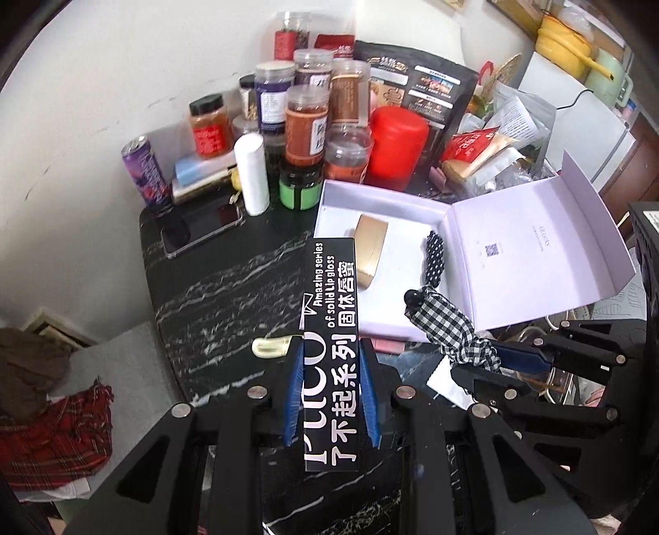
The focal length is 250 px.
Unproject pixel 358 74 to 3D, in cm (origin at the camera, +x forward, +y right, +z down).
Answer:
(27.6, 4.3, -29.5)

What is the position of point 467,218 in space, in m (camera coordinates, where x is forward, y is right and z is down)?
(0.353, 0.222, -0.095)

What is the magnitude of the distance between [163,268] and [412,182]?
0.501 m

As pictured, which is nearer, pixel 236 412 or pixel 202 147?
pixel 236 412

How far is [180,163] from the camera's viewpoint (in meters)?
0.374

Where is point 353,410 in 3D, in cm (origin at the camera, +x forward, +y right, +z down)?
(10.0, 1.1, 5.8)

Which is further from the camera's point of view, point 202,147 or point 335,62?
point 202,147

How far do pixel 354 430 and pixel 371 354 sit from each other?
3.6 cm

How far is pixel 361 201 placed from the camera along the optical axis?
407 mm

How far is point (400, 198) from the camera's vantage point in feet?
1.285

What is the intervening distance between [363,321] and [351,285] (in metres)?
0.225

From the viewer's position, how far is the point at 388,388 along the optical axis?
8.1cm

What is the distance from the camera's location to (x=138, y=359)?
1.684 feet

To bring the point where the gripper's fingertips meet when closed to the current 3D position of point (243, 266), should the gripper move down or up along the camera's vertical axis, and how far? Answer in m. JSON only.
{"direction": "up", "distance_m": 0.052}

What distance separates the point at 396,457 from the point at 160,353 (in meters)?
0.613

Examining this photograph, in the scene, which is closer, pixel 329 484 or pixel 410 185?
pixel 329 484

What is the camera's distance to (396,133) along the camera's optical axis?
0.341 meters

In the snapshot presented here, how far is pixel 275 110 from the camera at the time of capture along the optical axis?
12.07 inches

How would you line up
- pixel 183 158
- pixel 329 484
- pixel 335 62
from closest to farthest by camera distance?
pixel 329 484 < pixel 335 62 < pixel 183 158

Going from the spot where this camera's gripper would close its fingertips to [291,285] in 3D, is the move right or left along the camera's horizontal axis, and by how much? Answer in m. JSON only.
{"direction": "left", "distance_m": 0.051}

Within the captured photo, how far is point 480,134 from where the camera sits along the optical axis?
407 millimetres

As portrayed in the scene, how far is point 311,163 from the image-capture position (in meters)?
0.358

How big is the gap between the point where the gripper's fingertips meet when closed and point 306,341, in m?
0.024

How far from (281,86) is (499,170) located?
0.428 m

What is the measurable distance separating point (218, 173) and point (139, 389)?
1.863 ft

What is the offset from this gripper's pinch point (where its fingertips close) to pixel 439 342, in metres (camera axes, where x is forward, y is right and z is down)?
(0.003, 0.065, 0.003)

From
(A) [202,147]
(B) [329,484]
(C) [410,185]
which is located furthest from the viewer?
(C) [410,185]
